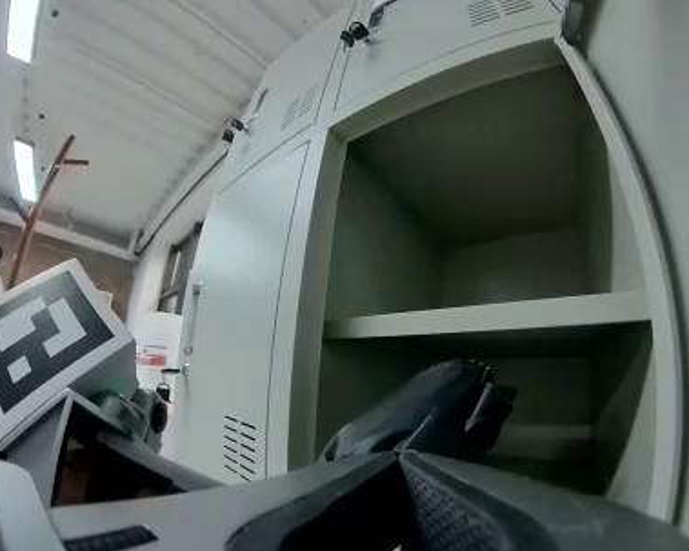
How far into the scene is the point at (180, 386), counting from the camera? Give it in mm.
From the lens, the point at (180, 386) is about 383 millimeters away.

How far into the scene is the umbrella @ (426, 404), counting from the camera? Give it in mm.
From the lens, the umbrella @ (426, 404) is about 136 millimeters away.

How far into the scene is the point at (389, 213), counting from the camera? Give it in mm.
From the lens, the point at (389, 213) is about 436 millimeters away.

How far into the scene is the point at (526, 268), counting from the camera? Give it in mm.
From the lens, the point at (526, 268) is about 472 millimeters away.

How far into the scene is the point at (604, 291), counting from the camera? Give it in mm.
From the lens, the point at (604, 291) is about 244 millimeters away.

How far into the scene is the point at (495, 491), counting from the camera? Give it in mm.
From the lens, the point at (495, 491) is about 56 millimeters away.

